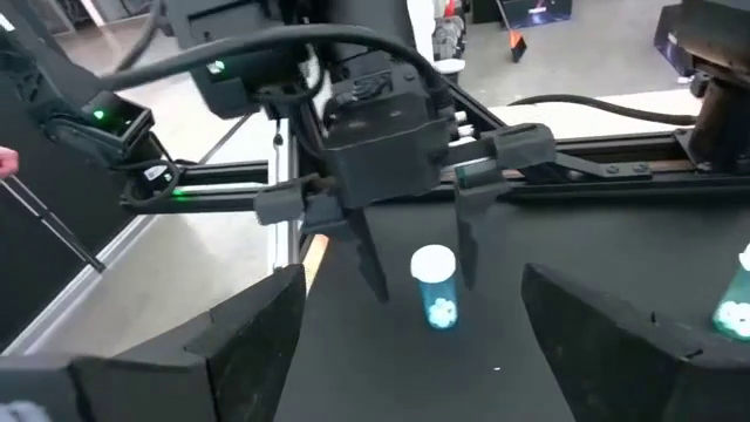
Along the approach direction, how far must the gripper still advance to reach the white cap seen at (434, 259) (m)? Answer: 0.113 m.
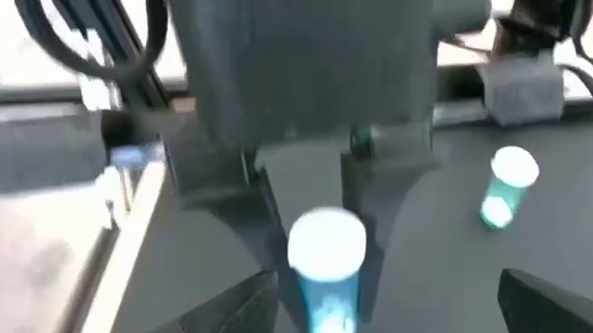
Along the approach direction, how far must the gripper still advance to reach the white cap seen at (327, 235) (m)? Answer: 0.022 m.
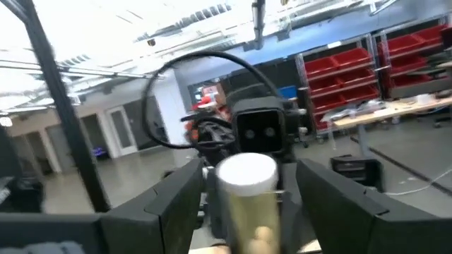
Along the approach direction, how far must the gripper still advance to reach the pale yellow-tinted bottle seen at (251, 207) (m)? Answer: 0.009 m.
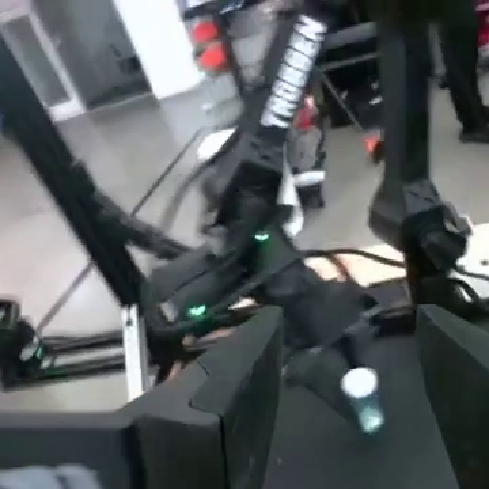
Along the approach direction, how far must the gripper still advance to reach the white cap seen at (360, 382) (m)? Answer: 0.217 m.
